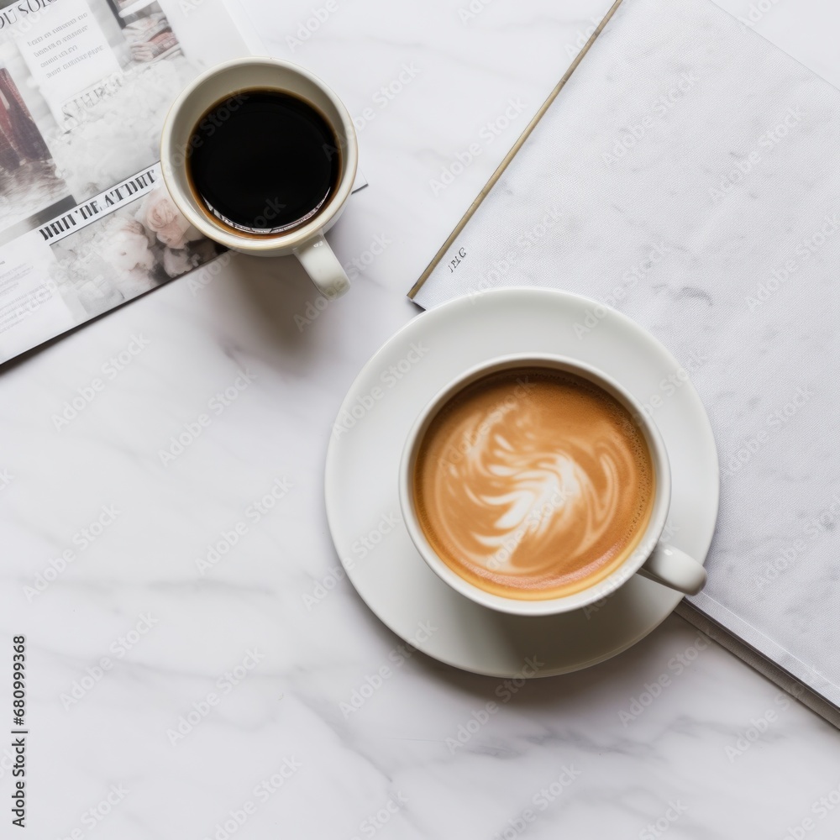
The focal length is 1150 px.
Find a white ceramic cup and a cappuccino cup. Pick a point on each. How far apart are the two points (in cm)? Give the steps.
White ceramic cup: at (636, 563), depth ≈ 41.2 cm
Cappuccino cup: at (540, 487), depth ≈ 44.4 cm
Offset across the image ≈ 4.0 cm
Depth offset = 44.4 − 41.2 = 3.2 cm
Distance = √(offset across the image² + depth offset²) = √(4.0² + 3.2²) = 5.1 cm
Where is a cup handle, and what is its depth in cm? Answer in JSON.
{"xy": [674, 569], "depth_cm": 41.4}
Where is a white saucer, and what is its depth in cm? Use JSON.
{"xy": [385, 440], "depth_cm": 47.0}
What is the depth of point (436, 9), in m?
0.491
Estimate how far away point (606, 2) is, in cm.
48.8
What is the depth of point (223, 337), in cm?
49.6
